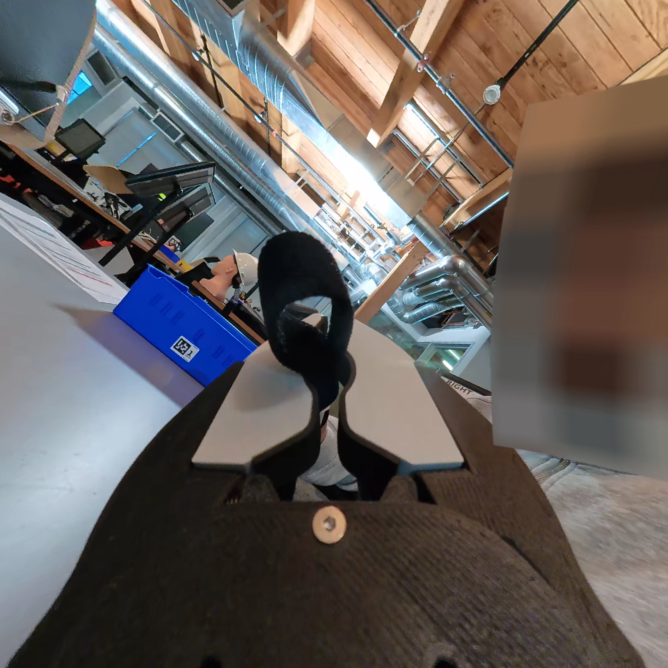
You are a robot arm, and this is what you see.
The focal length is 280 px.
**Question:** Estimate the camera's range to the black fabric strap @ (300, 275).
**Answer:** Approx. 0.077 meters.

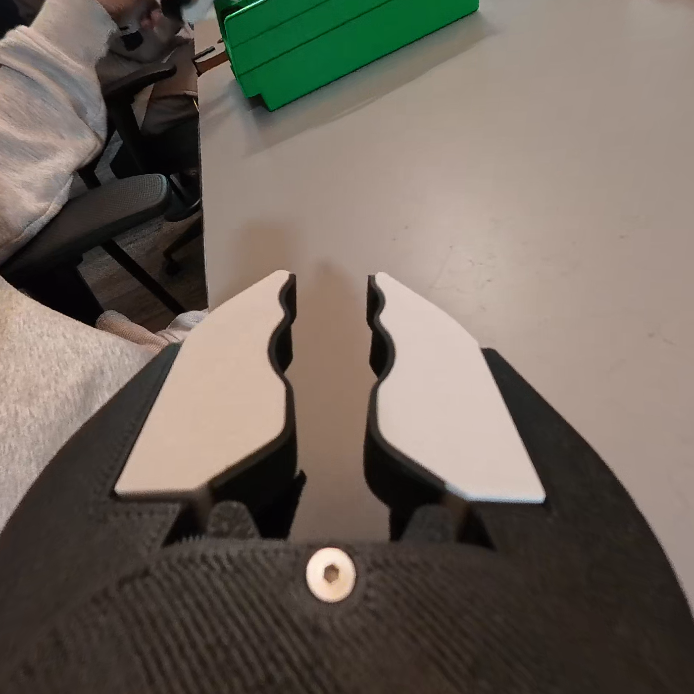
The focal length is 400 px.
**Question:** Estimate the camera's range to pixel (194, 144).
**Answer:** Approx. 0.987 meters.

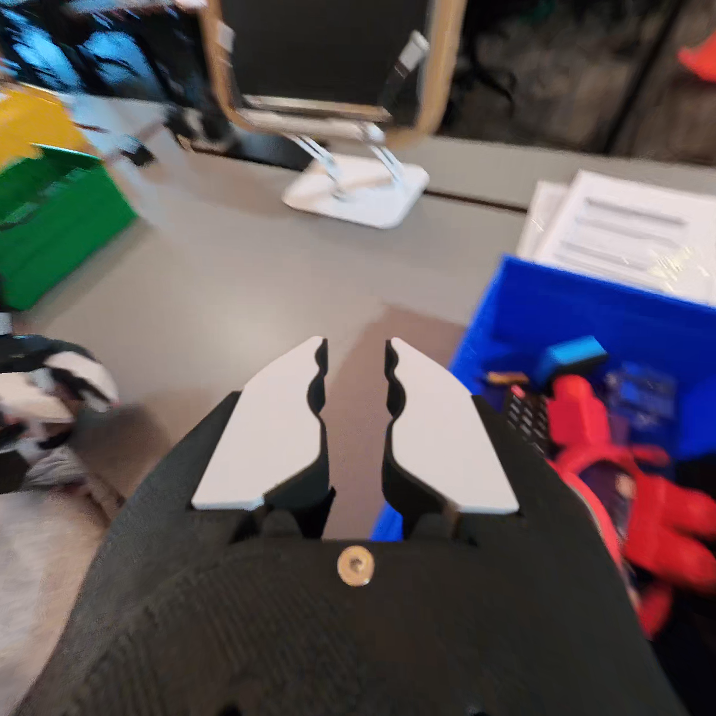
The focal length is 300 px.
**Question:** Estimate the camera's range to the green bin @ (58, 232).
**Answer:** Approx. 0.498 meters.

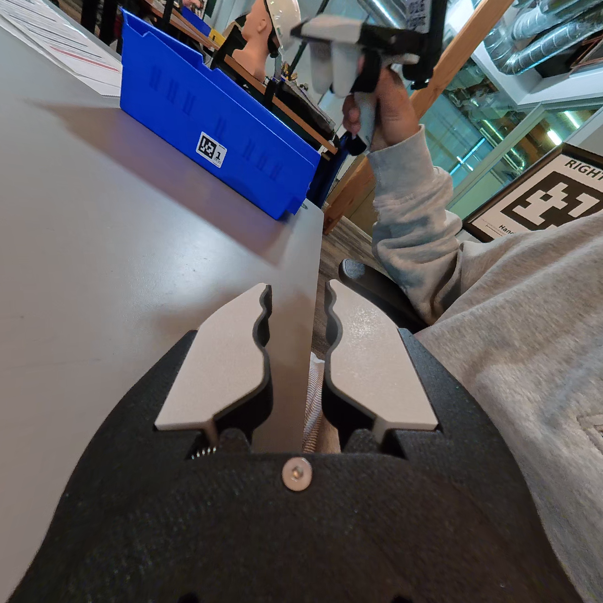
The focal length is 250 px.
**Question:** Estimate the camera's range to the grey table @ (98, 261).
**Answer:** Approx. 0.176 meters.

